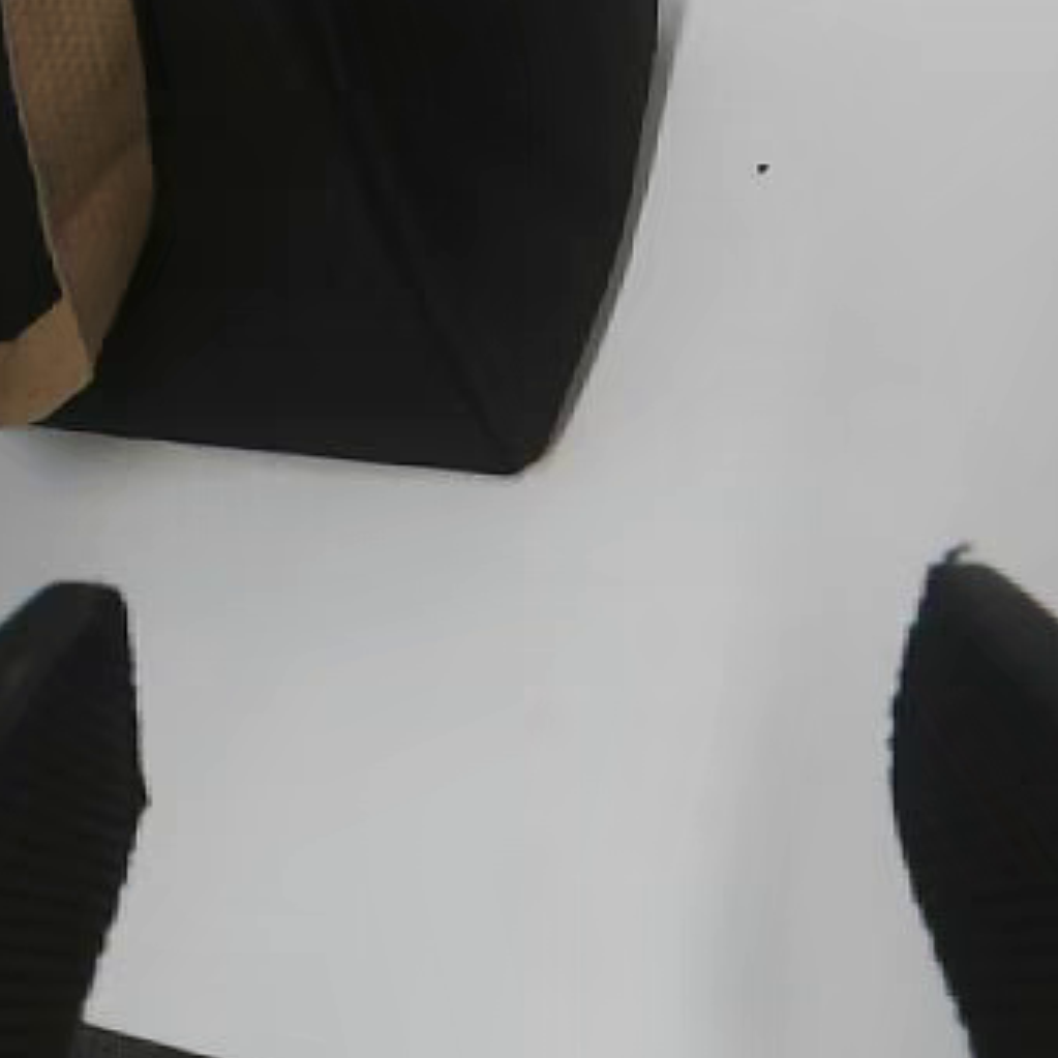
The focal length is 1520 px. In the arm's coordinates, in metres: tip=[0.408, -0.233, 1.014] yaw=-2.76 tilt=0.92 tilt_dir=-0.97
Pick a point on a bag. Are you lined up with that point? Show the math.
Bag: pixel (107, 63)
Spot straight below the gripper: (809, 974)
Gap right in the picture ≈ -0.106 m
Gap up in the picture ≈ 0.159 m
Picture right, in the arm's axes = (cos(yaw), sin(yaw)) = (cos(-2.76), sin(-2.76)) = (-0.928, -0.372)
Picture up, in the arm's axes = (-sin(yaw), cos(yaw)) = (0.372, -0.928)
Move = gap right * picture right + gap up * picture up = -0.106 * (-0.928, -0.372) + 0.159 * (0.372, -0.928) = (0.158, -0.108) m
Goal = tip + move = (0.408, -0.233) + (0.158, -0.108) = (0.566, -0.341) m
Distance to move = sqrt(0.158^2 + (-0.108)^2) = 0.191 m
Lined up (within 0.02 m)? 0.191 >= 0.02, so no
